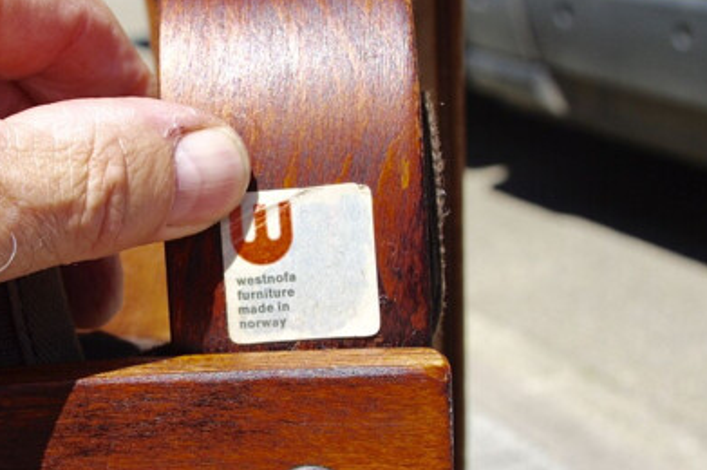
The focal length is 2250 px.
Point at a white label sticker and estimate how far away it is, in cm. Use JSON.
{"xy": [301, 266], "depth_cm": 44.9}
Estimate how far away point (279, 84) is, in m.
0.450
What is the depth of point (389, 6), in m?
0.450
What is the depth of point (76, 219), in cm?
43.9
